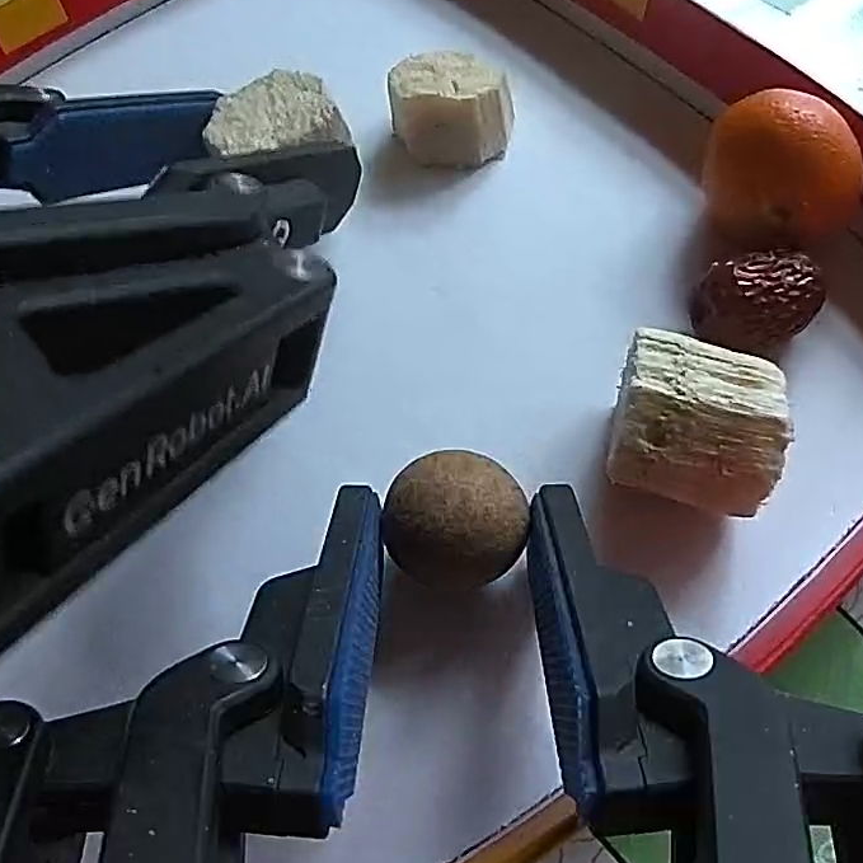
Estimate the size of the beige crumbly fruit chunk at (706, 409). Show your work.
Real size ≈ 2.6 cm
Edges: (679, 502), (724, 348)
Apparent size = √((724 − 679)² + (502 − 348)²) = 160 px
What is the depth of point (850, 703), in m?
0.11
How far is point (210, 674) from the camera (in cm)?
7.5
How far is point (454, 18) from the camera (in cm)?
21.7
